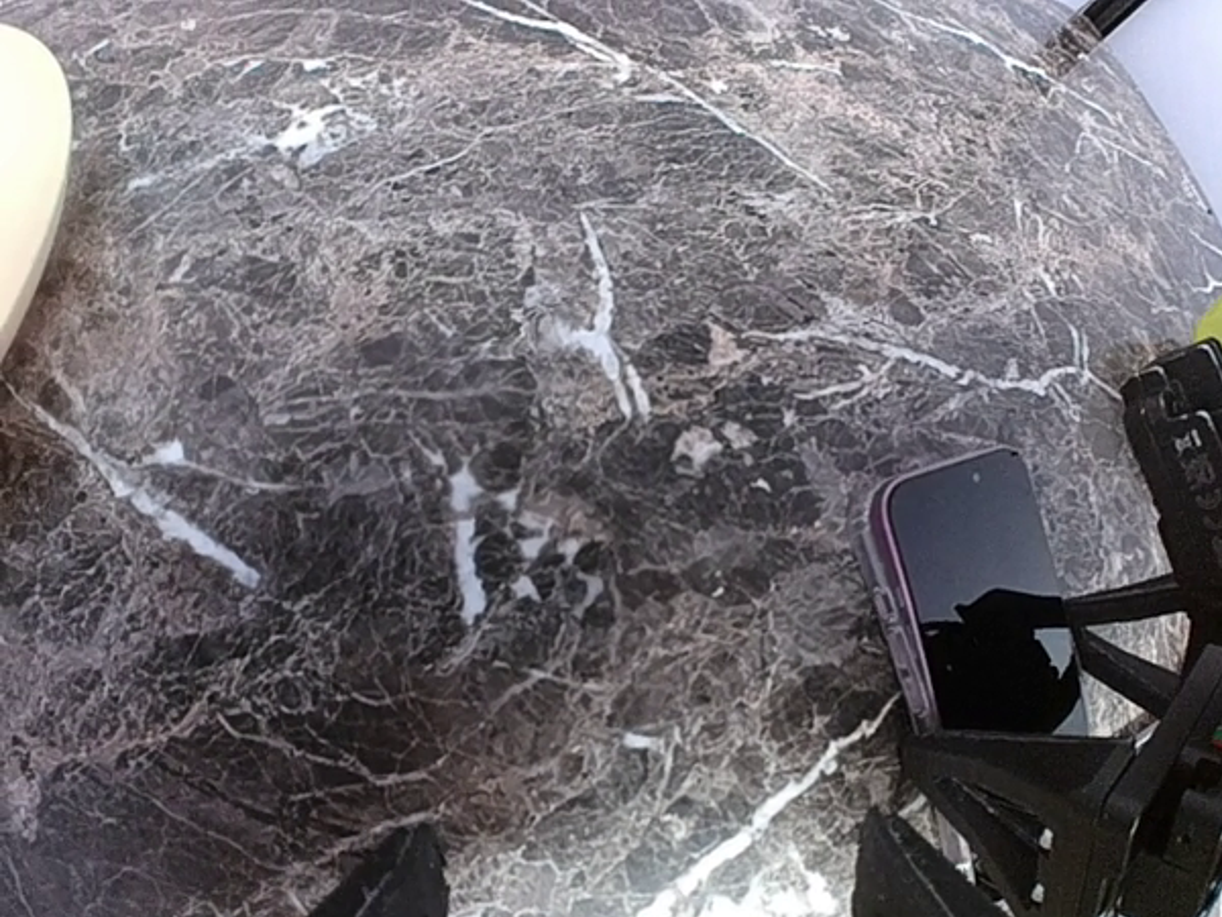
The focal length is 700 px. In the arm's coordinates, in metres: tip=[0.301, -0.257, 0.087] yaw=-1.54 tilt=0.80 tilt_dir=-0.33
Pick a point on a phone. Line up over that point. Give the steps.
Phone: pixel (952, 547)
Where the gripper would land: (546, 802)
Gap right in the picture ≈ 0.124 m
Gap up in the picture ≈ 0.069 m
Picture right, in the arm's axes = (cos(yaw), sin(yaw)) = (cos(-1.54), sin(-1.54)) = (0.031, -1.000)
Picture up, in the arm's axes = (-sin(yaw), cos(yaw)) = (1.000, 0.031)
Move = gap right * picture right + gap up * picture up = 0.124 * (0.031, -1.000) + 0.069 * (1.000, 0.031) = (0.073, -0.122) m
New position = tip + move = (0.301, -0.257) + (0.073, -0.122) = (0.374, -0.379) m
Distance to move = sqrt(0.073^2 + (-0.122)^2) = 0.142 m
Already lined up (within 0.02 m)? 0.142 >= 0.02, so no
